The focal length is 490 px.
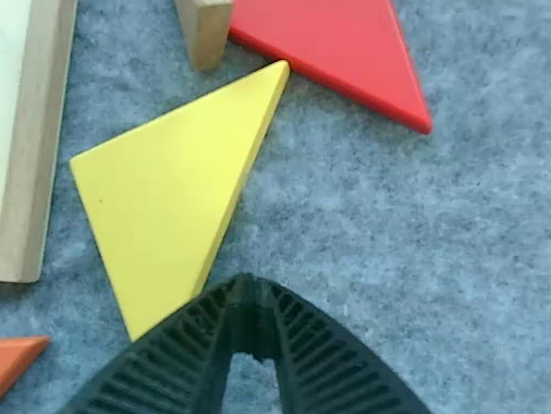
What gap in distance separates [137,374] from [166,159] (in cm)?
6.1

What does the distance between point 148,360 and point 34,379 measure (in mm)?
68

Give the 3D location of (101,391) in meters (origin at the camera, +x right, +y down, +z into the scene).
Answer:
(-0.030, 0.032, 0.086)

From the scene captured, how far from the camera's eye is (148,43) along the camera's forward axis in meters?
0.149

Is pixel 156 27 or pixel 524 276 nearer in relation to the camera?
pixel 524 276

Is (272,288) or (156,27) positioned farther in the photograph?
(156,27)

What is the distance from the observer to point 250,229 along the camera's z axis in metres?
0.138

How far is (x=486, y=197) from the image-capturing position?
0.131 m

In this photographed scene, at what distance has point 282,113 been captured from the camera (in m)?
0.140

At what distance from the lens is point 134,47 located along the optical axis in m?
0.149

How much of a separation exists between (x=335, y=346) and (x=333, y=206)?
4.7cm

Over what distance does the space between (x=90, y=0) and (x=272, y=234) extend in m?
0.093

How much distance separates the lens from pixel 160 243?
0.130 m

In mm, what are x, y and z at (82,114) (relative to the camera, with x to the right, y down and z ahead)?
(-58, -28, 149)

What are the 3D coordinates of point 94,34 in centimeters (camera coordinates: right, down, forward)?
(-5.6, -5.3, 15.2)

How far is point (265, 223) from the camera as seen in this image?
137 mm

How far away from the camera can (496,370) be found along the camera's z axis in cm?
12.6

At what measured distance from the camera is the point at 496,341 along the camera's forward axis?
12.7 cm

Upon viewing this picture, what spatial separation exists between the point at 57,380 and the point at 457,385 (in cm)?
10.9

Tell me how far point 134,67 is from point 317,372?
10.5 centimetres
